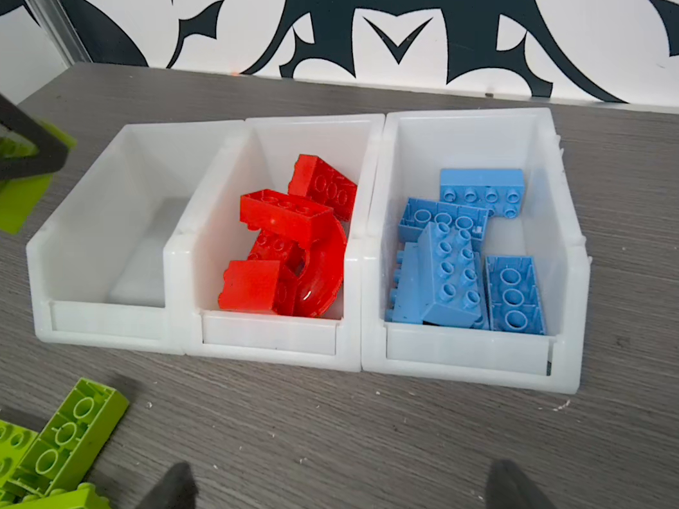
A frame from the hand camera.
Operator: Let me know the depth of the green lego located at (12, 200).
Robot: about 25.6 cm
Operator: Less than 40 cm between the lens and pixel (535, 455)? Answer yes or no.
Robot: yes
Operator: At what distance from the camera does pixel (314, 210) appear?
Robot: about 32.1 cm
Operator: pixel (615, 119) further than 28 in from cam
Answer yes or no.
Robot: no
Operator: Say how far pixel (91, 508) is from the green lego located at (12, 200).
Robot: about 17.0 cm
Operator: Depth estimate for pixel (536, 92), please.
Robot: about 48.9 cm
